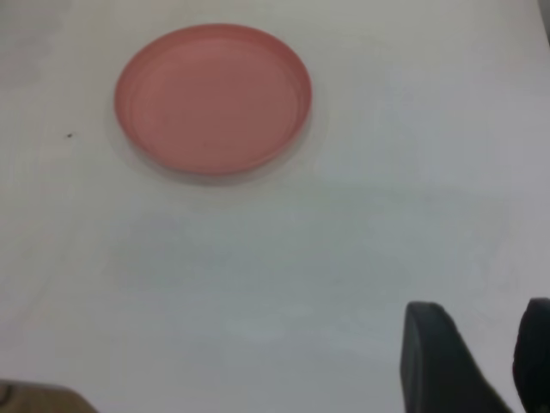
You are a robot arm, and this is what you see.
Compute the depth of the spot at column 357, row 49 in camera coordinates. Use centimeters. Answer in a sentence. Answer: It's about 60.3 centimetres away.
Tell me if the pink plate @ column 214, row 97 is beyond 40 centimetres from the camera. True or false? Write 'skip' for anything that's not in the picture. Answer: true
